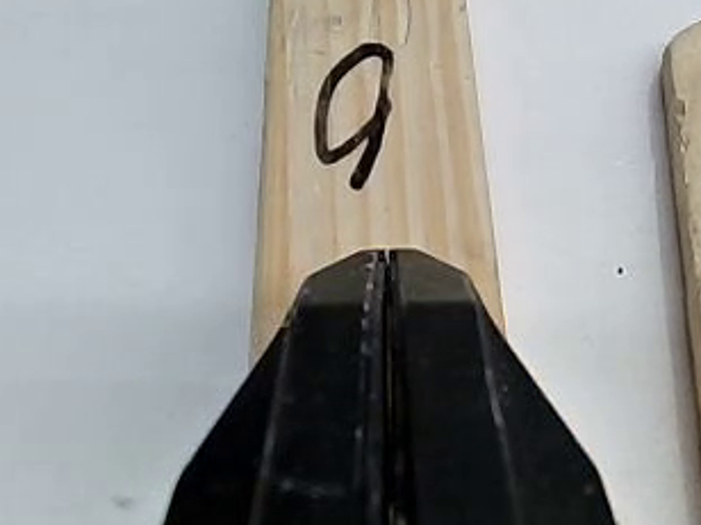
### quick check: the surface at (469,126) or the surface at (89,121) closer to cam?
surface at (469,126)

### Distance between the surface at (429,337) and the surface at (638,262) please
In centimeters, please. A rough figure will do. Number only.
6

### Find the distance between the surface at (638,262) and the camera. In centimeters, please. A rough figure will do. Number only.
12

### Estimate the distance from the camera to the surface at (274,73). In centimeters, please. A rough figure will do. Number only.
13

### What is the depth value of the surface at (549,242) in centimeters? A rough figure will do. Number only.
12

